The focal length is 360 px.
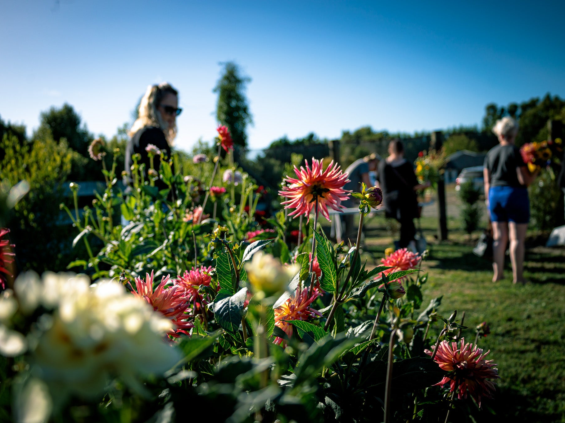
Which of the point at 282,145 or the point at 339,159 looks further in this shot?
the point at 282,145

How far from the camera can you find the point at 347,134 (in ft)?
92.5

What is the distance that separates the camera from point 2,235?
0.57 meters

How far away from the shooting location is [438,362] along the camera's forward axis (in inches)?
30.8

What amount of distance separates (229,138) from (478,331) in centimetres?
129

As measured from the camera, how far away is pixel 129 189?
1.75 metres

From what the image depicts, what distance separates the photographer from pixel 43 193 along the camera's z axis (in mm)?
3594

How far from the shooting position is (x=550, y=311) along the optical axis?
10.8ft

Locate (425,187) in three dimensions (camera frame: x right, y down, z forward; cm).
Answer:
(209, -36, 533)

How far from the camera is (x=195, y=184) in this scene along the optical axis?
6.54 feet

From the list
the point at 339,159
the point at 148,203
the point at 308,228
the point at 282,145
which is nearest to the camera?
the point at 308,228

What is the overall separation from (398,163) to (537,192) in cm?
319

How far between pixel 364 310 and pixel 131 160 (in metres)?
1.82

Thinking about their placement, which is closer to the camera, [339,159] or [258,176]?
[258,176]

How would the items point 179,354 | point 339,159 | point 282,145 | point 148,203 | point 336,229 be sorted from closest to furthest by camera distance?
point 179,354 → point 148,203 → point 336,229 → point 339,159 → point 282,145

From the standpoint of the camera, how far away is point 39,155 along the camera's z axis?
11.9 ft

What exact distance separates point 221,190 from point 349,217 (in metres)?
3.25

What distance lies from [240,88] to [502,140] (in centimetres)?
2151

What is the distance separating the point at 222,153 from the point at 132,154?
2.04 meters

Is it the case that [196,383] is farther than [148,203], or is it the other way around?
[148,203]

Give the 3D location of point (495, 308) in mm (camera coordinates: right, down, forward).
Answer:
(1961, 893, 3373)

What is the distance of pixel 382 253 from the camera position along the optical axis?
18.2 feet

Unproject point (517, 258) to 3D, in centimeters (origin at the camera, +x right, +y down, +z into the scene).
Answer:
(245, 49, 383)
